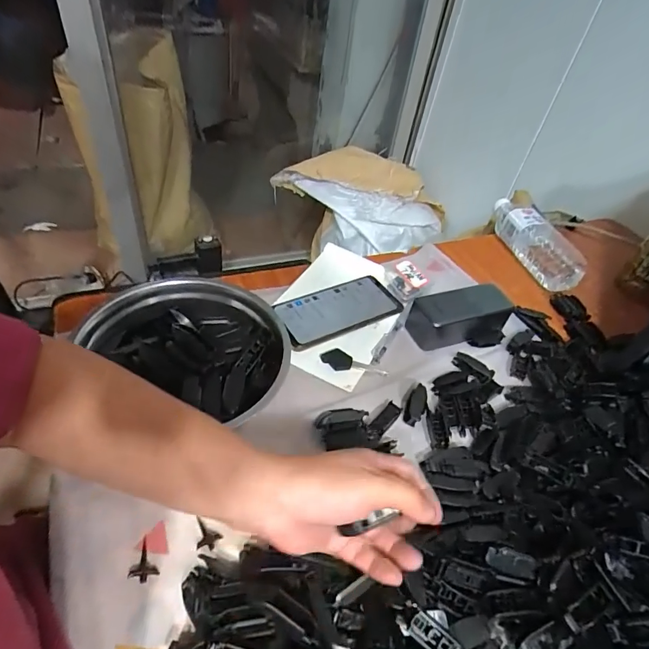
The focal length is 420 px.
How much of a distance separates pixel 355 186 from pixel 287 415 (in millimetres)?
888

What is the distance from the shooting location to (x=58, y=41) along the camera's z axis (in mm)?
954

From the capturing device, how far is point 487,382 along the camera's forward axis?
49.3cm

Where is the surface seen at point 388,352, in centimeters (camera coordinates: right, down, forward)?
(7.7, 3.4, 51.3)

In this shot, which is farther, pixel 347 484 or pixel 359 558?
pixel 359 558

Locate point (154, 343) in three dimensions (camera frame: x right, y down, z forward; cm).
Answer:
(-17.1, 1.9, 42.6)

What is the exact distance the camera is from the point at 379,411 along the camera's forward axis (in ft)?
1.470

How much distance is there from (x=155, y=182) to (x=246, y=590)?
1.343 m

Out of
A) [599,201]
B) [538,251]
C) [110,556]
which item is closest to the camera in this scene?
[110,556]

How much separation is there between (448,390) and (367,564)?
23.9cm

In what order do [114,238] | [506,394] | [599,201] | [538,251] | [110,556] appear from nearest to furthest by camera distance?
[110,556] < [506,394] < [538,251] < [599,201] < [114,238]

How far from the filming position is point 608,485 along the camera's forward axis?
389 mm

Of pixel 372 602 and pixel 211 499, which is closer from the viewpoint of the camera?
pixel 211 499

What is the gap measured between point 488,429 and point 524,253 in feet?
1.183

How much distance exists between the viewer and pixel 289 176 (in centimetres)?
117.8

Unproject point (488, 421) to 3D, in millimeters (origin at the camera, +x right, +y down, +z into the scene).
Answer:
(175, 103, 452)

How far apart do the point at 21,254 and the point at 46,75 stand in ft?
3.934

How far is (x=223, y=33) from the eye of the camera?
6.179ft

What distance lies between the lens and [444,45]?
3.619ft

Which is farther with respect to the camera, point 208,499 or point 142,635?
point 142,635

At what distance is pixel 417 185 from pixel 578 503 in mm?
910

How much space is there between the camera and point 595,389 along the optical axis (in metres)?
0.465

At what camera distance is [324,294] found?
559mm
